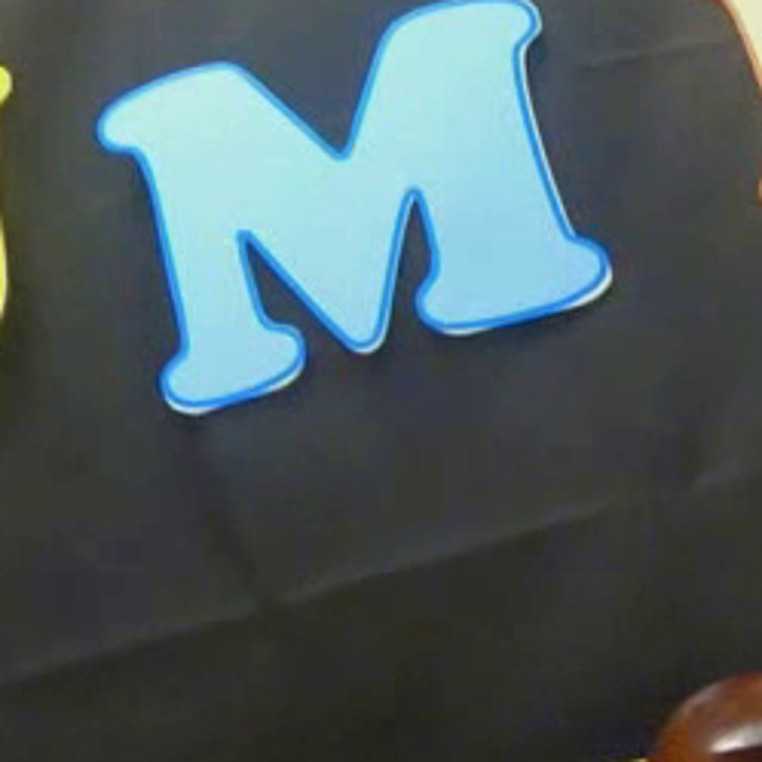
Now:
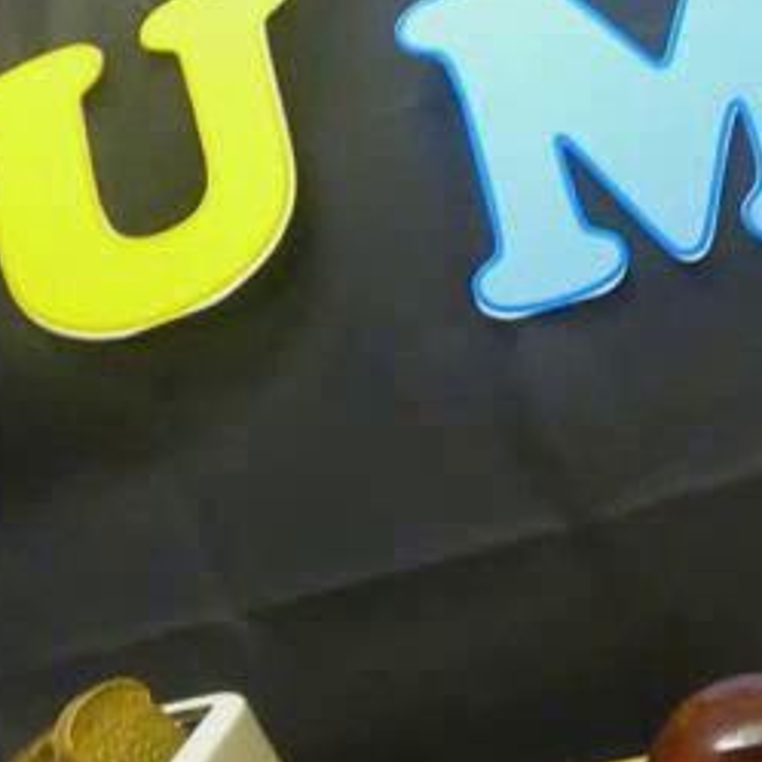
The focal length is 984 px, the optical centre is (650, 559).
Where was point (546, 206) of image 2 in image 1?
[228, 302]
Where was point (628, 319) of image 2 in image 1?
[309, 410]
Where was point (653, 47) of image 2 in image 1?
[335, 137]
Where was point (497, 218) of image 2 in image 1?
[182, 315]
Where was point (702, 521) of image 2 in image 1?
[376, 604]
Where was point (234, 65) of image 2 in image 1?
out of view
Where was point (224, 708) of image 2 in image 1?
out of view
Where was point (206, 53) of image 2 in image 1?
out of view
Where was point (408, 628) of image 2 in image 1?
[119, 704]
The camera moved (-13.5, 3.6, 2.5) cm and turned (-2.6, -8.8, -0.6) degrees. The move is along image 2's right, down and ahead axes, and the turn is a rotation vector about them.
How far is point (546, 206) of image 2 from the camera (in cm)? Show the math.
Match in image 1: (228, 302)
Lens distortion: too large to triangulate
Estimated depth ≈ 68.3 cm
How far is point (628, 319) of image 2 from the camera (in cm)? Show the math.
Match in image 1: (309, 410)
Lens distortion: too large to triangulate
Estimated depth ≈ 70.4 cm
